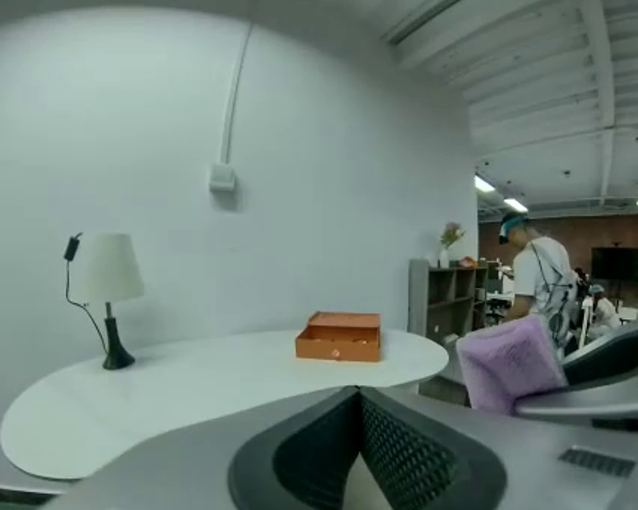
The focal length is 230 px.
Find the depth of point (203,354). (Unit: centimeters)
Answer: 65.8 centimeters
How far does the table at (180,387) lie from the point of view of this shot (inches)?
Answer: 18.2 inches
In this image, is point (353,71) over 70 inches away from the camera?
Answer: no
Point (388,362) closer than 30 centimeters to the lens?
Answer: no
